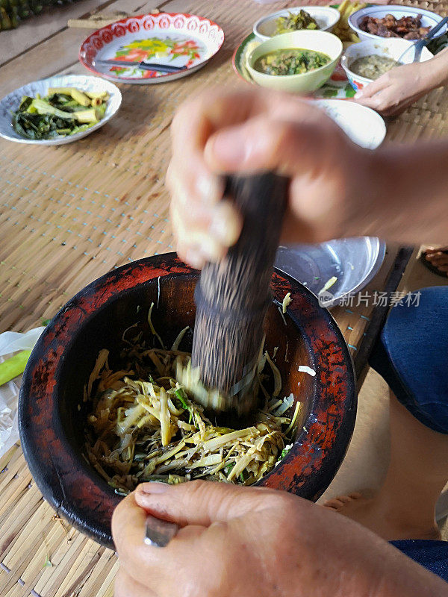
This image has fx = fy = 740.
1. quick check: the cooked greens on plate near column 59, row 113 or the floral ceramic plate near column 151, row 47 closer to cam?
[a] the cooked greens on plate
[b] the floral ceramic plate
a
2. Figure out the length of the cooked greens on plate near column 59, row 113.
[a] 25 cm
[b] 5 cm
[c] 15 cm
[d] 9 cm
c
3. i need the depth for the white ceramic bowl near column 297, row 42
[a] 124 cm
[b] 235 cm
a
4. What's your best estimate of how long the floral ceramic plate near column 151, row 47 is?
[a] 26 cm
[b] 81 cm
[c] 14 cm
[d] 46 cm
a
